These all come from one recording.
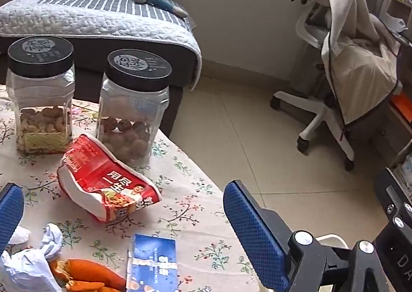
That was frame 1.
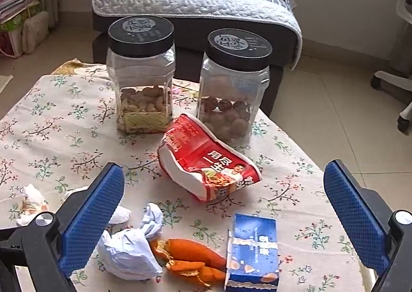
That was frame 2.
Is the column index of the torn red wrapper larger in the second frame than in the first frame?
Yes.

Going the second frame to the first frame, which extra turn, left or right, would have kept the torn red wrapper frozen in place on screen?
Left.

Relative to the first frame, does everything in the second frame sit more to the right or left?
Right.

